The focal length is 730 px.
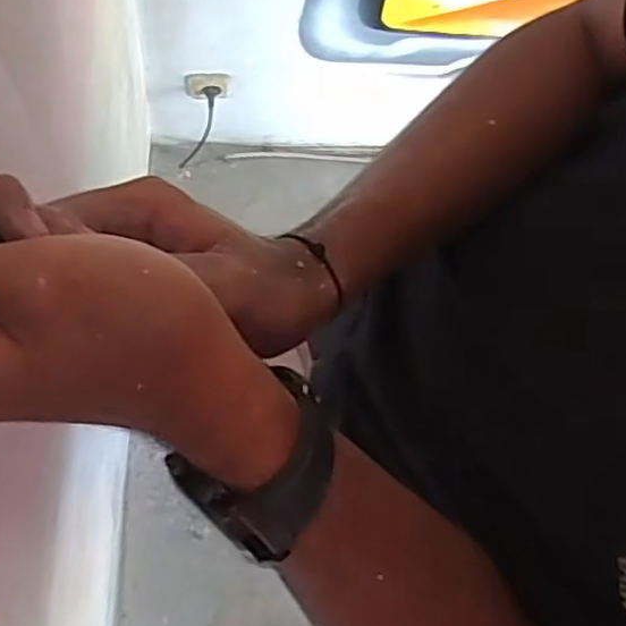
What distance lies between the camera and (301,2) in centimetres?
112.9

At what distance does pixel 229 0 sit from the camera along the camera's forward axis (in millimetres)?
1082

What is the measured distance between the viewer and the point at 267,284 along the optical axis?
29.0 cm

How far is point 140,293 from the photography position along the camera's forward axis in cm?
20.7

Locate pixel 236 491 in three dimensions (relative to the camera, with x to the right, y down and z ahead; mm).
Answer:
(-27, 57, 247)

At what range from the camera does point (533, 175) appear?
0.350 meters

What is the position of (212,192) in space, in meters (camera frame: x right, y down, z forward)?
(-0.230, -0.275, 1.580)

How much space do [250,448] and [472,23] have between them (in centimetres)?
112.1

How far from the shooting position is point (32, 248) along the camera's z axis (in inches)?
7.86

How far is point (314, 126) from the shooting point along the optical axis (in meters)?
1.519

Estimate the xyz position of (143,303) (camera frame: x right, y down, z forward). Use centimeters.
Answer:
(-5.0, -0.4, 20.8)

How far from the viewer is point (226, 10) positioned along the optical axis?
1.104 m

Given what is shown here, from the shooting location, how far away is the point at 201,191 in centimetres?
156.3
